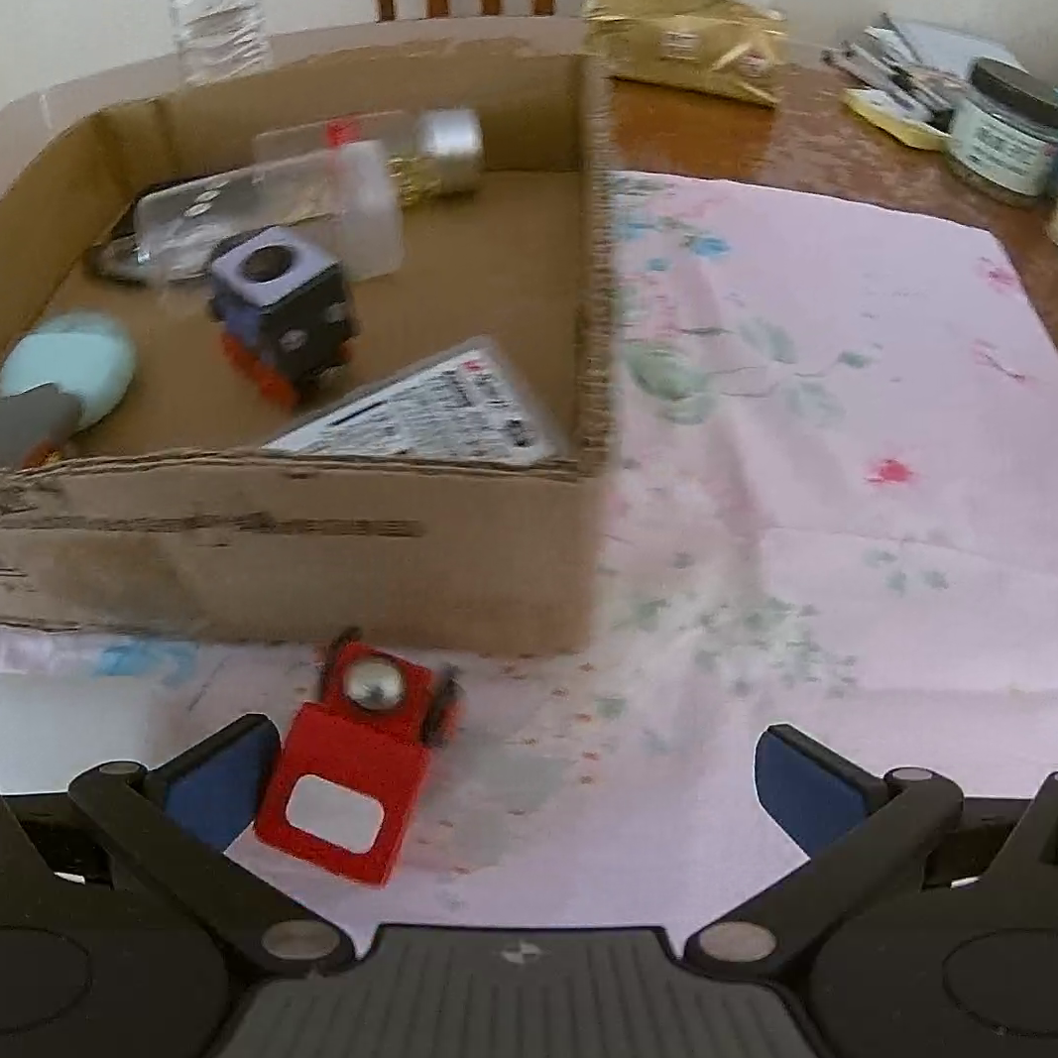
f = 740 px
Moving a pointer rightward across the image, is the gold tissue pack reached after the red wooden toy train block at (349, 772)?
yes
Would the claim 'the red wooden toy train block at (349, 772) sits to the left of the gold tissue pack from the camera's view' be a mistake?
no
In a depth map from this camera where larger values mean farther, would the red wooden toy train block at (349, 772) have a larger value than the gold tissue pack?
no
